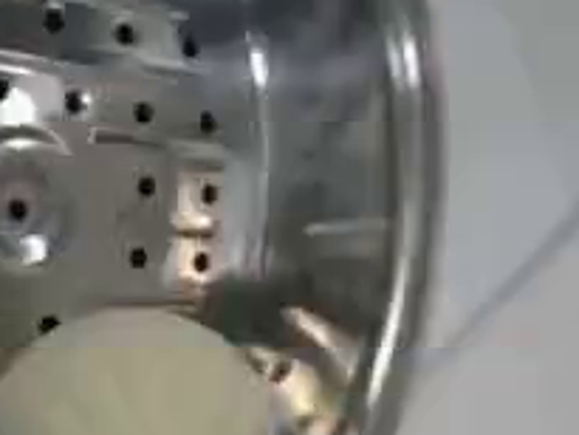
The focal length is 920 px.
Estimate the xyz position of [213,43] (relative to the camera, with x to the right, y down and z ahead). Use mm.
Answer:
(-26, -57, 306)

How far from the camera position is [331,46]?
0.902 ft

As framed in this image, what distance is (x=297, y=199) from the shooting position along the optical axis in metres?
0.30

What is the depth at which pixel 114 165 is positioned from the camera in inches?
11.17

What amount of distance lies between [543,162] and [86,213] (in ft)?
1.43

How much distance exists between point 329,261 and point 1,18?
121 millimetres

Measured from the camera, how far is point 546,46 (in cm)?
64.3

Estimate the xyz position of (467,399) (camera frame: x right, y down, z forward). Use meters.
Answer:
(0.100, 0.107, 0.570)

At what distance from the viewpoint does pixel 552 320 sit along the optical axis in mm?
601

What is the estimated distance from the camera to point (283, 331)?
291 millimetres

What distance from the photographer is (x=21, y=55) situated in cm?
26.2

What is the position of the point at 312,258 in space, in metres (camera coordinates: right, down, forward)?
(0.005, 0.013, 0.292)

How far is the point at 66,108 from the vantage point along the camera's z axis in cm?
27.3

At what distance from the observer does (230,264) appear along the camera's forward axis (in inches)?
12.14
